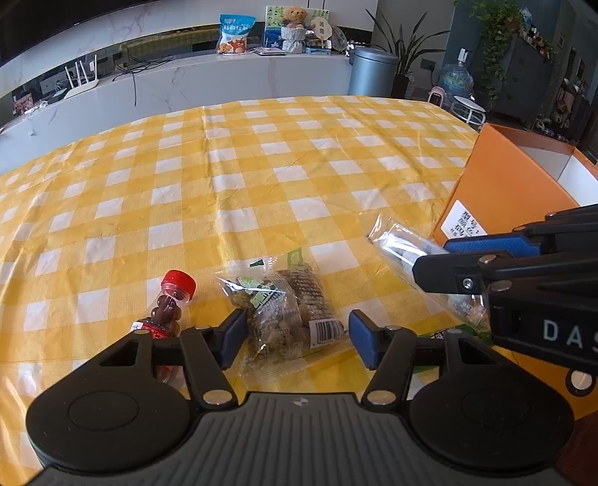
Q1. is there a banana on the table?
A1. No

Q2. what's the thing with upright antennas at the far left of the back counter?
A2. A white Wi-Fi router

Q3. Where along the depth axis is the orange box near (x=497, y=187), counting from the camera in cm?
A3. around 15.1 centimetres

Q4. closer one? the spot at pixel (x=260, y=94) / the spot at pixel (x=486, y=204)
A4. the spot at pixel (x=486, y=204)

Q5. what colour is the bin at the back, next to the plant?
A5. Grey-blue

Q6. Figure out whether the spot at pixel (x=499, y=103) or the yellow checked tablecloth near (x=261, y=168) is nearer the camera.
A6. the yellow checked tablecloth near (x=261, y=168)

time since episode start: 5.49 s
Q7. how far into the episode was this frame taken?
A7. It was taken 5.49 s after the episode started.

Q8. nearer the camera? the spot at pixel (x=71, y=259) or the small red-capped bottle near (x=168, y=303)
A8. the small red-capped bottle near (x=168, y=303)

